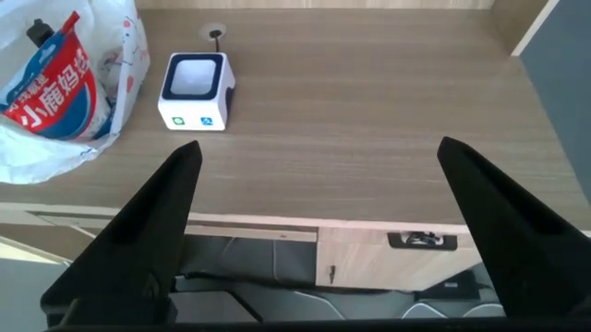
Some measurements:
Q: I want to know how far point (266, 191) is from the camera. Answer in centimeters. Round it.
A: 42 cm.
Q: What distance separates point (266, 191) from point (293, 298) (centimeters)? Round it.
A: 68 cm.
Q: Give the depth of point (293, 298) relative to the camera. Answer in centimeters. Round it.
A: 97 cm.
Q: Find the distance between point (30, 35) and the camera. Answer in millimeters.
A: 416 mm.
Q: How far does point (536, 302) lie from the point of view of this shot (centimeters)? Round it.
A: 7 cm.
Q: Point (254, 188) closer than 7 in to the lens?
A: No.
